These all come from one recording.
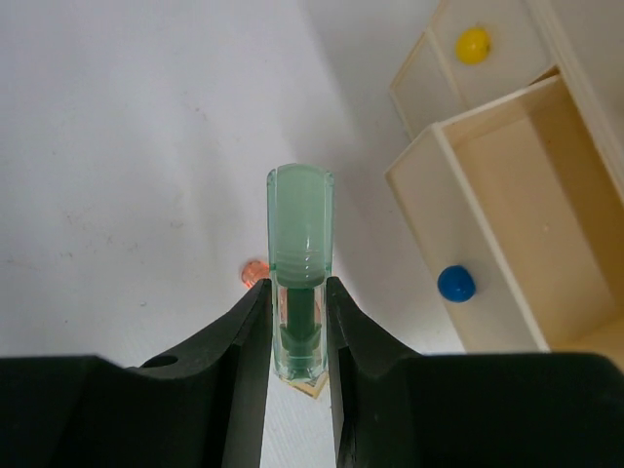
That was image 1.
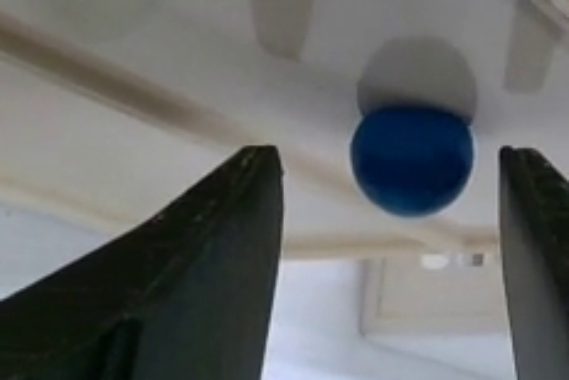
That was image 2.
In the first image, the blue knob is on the right.
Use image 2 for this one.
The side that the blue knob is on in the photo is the right.
